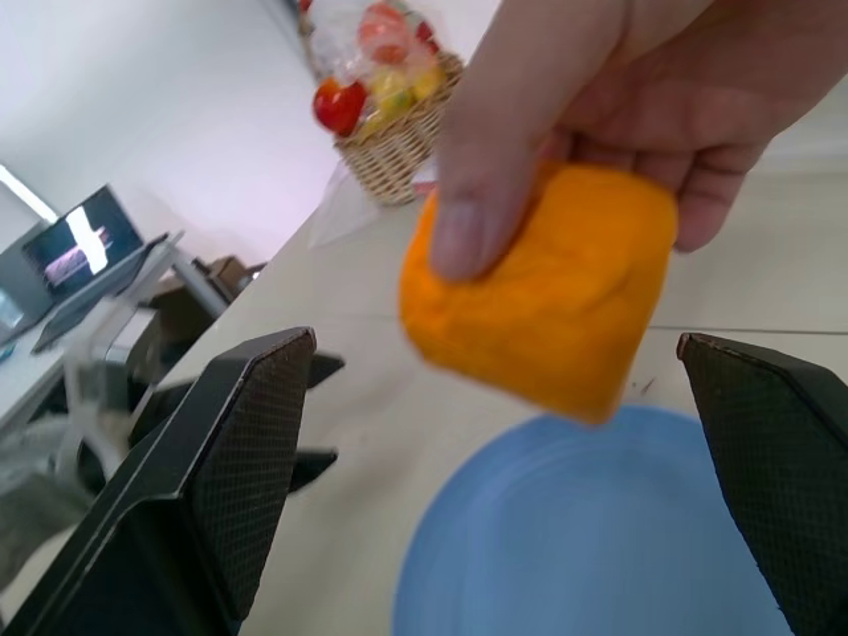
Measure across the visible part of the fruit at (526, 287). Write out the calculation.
Real size: about 5.6 cm
Endpoints: (488, 385), (575, 164)
Size in the image = sqrt((575 - 488)^2 + (385 - 164)^2) = 238 px
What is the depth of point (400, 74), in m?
0.651
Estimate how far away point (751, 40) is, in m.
0.119
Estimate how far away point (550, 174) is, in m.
0.122
